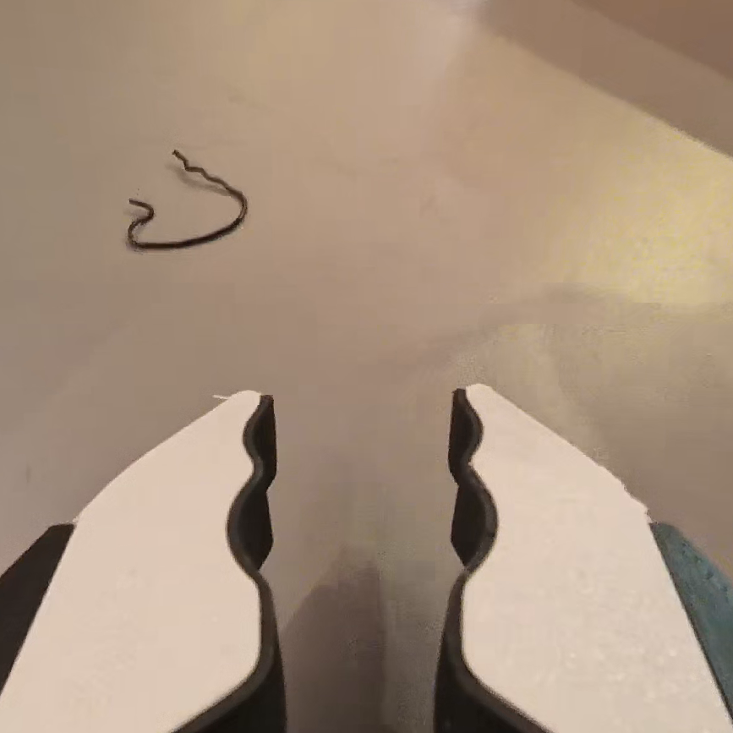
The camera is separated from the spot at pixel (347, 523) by 0.17 m.
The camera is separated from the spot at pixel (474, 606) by 0.08 m.
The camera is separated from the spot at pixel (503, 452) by 0.11 m.
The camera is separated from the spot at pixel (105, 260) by 0.20 m.
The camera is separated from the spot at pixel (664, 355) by 0.20 m.
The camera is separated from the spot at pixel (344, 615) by 0.15 m.
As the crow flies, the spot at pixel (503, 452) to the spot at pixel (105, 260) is 0.14 m.
